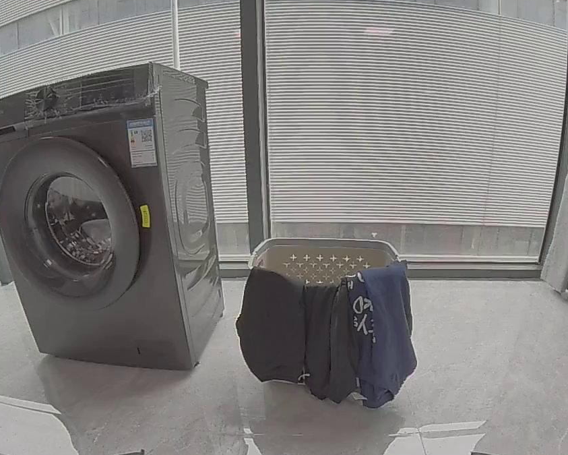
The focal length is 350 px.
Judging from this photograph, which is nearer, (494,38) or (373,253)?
(373,253)

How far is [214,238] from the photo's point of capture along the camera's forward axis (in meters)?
1.196

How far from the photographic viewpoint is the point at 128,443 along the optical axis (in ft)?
2.297

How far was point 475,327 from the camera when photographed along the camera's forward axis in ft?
3.730

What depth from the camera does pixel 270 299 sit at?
79.1 centimetres

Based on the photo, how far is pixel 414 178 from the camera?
5.033ft

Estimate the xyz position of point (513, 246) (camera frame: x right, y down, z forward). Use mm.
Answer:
(1167, 67, 1583)

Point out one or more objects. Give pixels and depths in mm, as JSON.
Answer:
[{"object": "clothes", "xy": [326, 330], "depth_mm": 770}]

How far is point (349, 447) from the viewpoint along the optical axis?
680 mm

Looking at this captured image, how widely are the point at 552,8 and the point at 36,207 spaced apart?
2190 millimetres

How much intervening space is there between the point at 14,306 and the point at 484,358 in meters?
1.982

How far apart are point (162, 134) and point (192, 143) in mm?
197

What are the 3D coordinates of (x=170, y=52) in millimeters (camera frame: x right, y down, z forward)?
(-487, -760, 1425)

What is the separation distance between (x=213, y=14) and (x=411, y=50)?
32.80 inches

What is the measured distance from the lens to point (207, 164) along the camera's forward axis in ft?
3.720

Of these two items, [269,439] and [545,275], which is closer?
[269,439]

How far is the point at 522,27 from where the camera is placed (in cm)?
130.4

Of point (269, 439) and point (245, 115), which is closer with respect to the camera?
point (269, 439)
